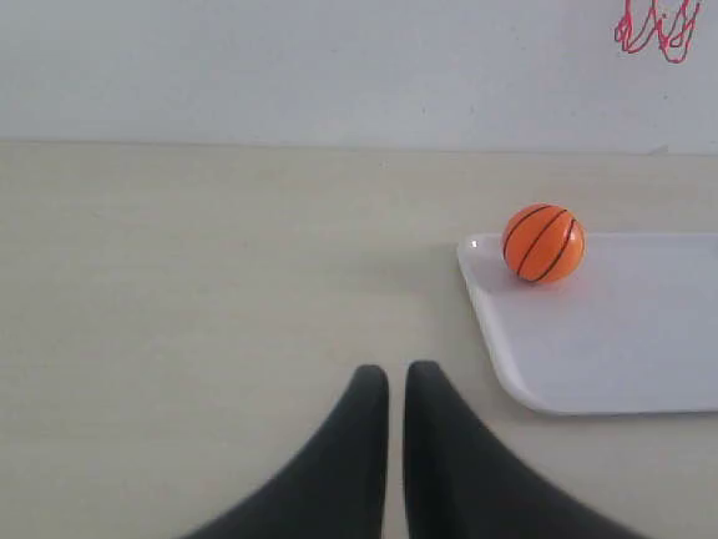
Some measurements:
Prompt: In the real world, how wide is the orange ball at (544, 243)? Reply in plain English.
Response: Roughly 5.7 centimeters.

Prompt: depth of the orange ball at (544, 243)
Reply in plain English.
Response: 43.3 centimeters.

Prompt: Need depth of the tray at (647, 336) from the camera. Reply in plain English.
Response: Estimated at 42.2 centimeters.

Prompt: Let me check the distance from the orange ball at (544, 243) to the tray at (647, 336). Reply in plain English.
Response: They're about 9.4 centimeters apart.

